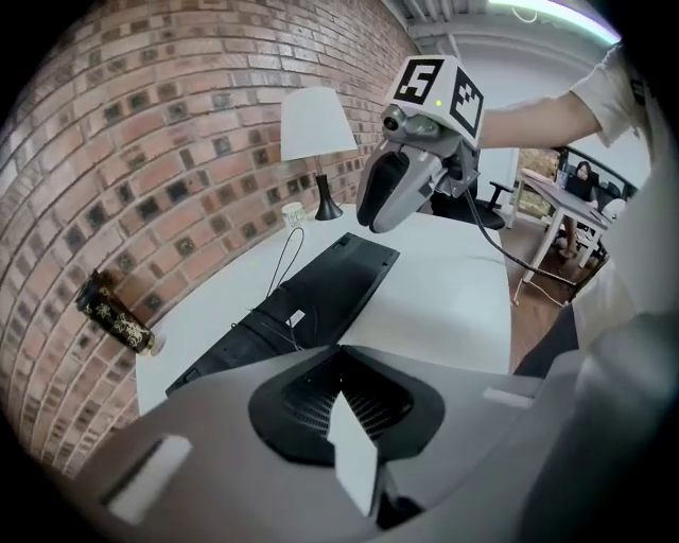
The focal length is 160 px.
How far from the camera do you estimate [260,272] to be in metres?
0.355

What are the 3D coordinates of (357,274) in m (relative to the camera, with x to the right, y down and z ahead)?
(0.031, 0.009, 0.267)

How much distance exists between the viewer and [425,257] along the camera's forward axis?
11.86 inches

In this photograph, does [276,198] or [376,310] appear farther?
[276,198]

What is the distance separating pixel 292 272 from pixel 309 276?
8.3 cm

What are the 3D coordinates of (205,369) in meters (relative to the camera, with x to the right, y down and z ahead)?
(-0.178, 0.135, 0.156)

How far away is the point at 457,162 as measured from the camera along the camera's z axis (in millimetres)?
126

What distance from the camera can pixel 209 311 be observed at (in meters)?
0.282

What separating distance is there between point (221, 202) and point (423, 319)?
0.514 meters

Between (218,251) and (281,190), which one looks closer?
(218,251)

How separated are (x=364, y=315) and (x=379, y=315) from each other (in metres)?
0.022

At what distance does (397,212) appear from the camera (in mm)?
151

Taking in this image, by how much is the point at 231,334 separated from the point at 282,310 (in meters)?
0.083

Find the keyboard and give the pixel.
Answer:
(317, 297)

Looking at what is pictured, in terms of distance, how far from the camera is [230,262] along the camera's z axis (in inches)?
16.41

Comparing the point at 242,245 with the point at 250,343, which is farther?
the point at 242,245

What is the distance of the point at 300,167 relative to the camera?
501 millimetres

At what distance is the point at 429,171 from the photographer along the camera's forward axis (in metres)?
0.126
